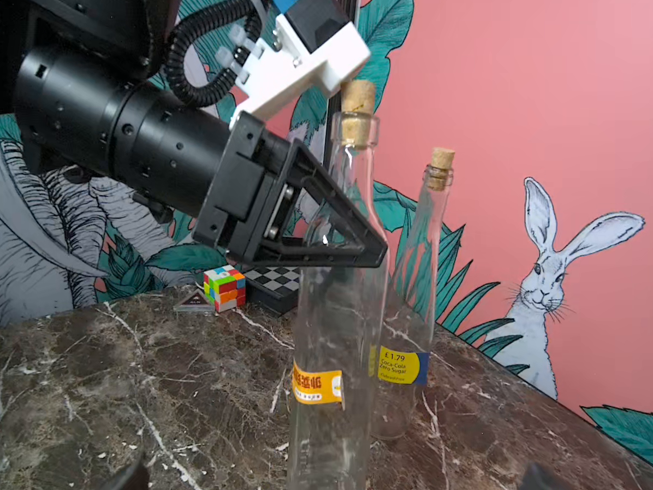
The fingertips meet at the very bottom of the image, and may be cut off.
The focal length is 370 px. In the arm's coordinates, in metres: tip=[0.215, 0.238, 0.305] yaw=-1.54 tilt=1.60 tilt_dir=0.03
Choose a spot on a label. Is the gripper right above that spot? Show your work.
Label: at (319, 387)
Where the gripper would land: below the image
Error right in the image ≈ 0.000 m
Error up in the image ≈ 0.116 m
Image right, in the arm's axes = (cos(yaw), sin(yaw)) = (cos(-1.54), sin(-1.54)) = (0.031, -1.000)
Image up, in the arm's axes = (-sin(yaw), cos(yaw)) = (1.000, 0.031)
Move = error right · image right + error up · image up = 0.000 · (0.031, -1.000) + 0.116 · (1.000, 0.031) = (0.116, 0.004) m
Target = tip + move = (0.215, 0.238) + (0.116, 0.004) = (0.331, 0.242) m
Distance to move = √(0.116² + 0.004²) = 0.116 m
Lined up (within 0.02 m)? 0.116 ≥ 0.02, so no
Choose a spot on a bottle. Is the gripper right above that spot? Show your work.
Bottle: at (340, 294)
Where the gripper would land: below the image
Error right in the image ≈ 0.007 m
Error up in the image ≈ 0.132 m
Image right, in the arm's axes = (cos(yaw), sin(yaw)) = (cos(-1.54), sin(-1.54)) = (0.031, -1.000)
Image up, in the arm's axes = (-sin(yaw), cos(yaw)) = (1.000, 0.031)
Move = error right · image right + error up · image up = 0.007 · (0.031, -1.000) + 0.132 · (1.000, 0.031) = (0.132, -0.003) m
Target = tip + move = (0.215, 0.238) + (0.132, -0.003) = (0.347, 0.235) m
Distance to move = √(0.132² + (-0.003)²) = 0.132 m
Lined up (within 0.02 m)? 0.132 ≥ 0.02, so no
